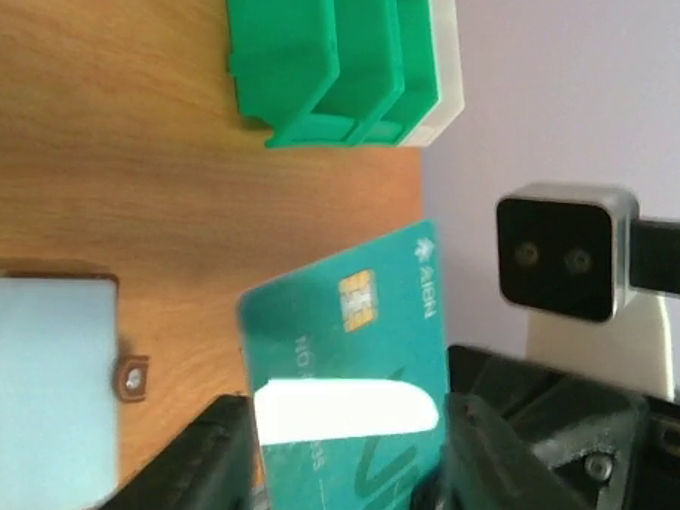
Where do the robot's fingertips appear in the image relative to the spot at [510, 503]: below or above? above
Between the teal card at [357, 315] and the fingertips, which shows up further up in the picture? the teal card at [357, 315]
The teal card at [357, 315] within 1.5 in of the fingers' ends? yes
